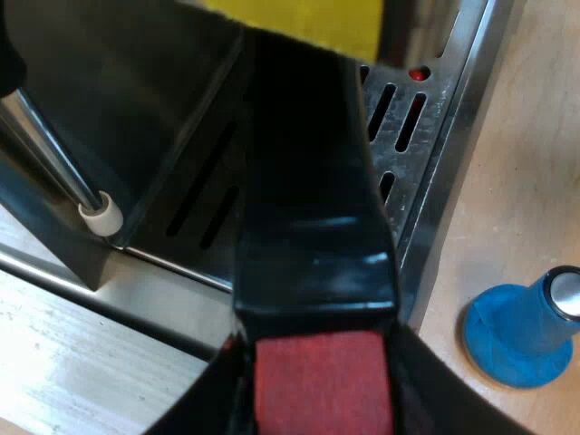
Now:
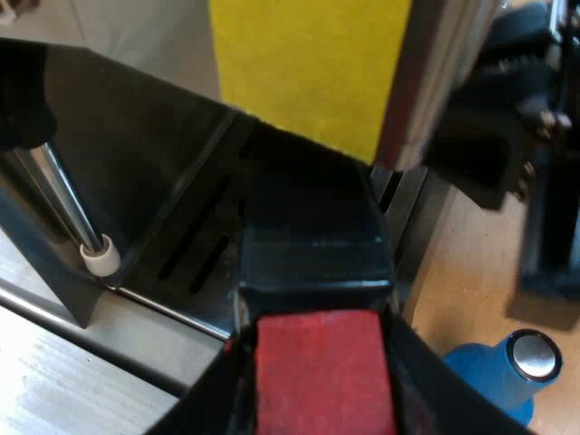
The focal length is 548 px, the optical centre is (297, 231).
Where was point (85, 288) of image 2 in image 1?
[91, 249]
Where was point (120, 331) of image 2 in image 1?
[131, 292]
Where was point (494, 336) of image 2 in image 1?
[529, 275]
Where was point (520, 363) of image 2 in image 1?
[558, 303]
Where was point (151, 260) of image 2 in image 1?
[158, 216]
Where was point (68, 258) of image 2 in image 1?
[68, 219]
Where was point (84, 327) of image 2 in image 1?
[94, 290]
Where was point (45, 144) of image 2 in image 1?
[17, 92]
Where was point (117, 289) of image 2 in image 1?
[124, 249]
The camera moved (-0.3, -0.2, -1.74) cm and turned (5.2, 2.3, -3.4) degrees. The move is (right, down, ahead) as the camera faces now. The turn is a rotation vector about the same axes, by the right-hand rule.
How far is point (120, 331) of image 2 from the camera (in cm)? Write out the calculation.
Same point in image 1: (131, 292)
Lens distortion: small
With the camera's turn undone = (131, 292) rotated by (-5.2, -2.3, 3.4) degrees = (99, 333)
Shift in x = 99 - 120 = -21 px
Pixels from centre = 99 - 297 = -198 px
Depth = (focal length * move right - pixels from centre * move ahead) / shift = (548 * (-0.3) - (-198) * (-1.74)) / (-21) = (-164.4 - 344.52) / (-21) = -508.92 / (-21) = 24.2 cm
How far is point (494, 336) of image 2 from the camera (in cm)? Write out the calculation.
Same point in image 1: (529, 275)
Lens distortion: small
With the camera's turn undone = (529, 275) rotated by (-5.2, -2.3, 3.4) degrees = (502, 337)
Shift in x = 502 - 494 = 8 px, too small to triangulate
Depth ≈ 30.7 cm
